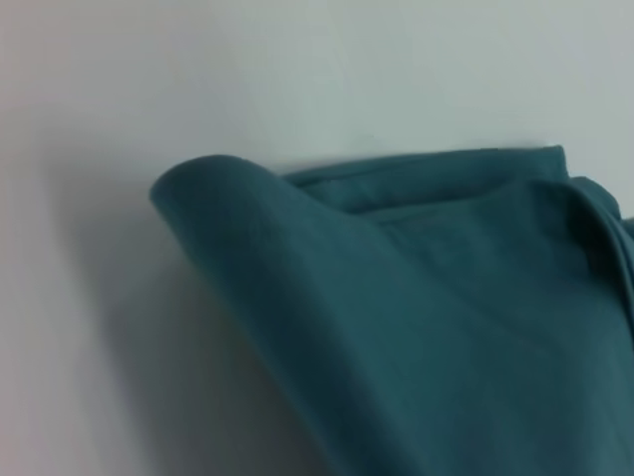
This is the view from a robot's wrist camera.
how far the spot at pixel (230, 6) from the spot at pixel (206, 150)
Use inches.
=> 2.4
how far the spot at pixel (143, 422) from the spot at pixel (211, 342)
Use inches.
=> 1.3
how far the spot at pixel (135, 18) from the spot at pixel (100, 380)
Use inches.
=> 4.5
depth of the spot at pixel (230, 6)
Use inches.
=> 11.2
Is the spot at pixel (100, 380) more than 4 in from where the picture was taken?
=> yep
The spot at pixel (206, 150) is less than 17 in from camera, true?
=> yep
